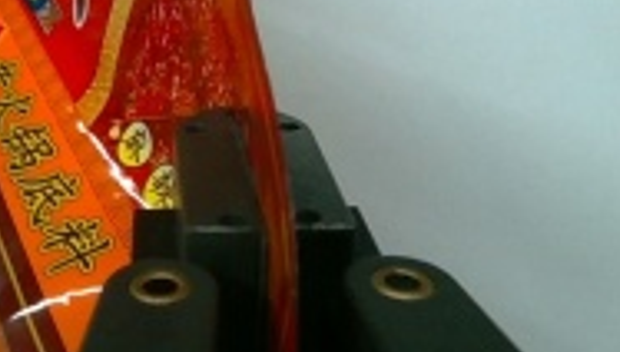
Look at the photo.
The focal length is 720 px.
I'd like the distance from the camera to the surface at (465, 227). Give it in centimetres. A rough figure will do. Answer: The camera is 15 cm from the surface at (465, 227).
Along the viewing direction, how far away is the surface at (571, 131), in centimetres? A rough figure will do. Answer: Roughly 16 cm.
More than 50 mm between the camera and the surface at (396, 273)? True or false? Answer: True.
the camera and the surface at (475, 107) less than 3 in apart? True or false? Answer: False.
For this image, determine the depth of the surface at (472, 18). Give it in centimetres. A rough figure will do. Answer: It's about 17 cm away.
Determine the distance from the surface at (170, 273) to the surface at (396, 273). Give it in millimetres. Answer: 23 mm
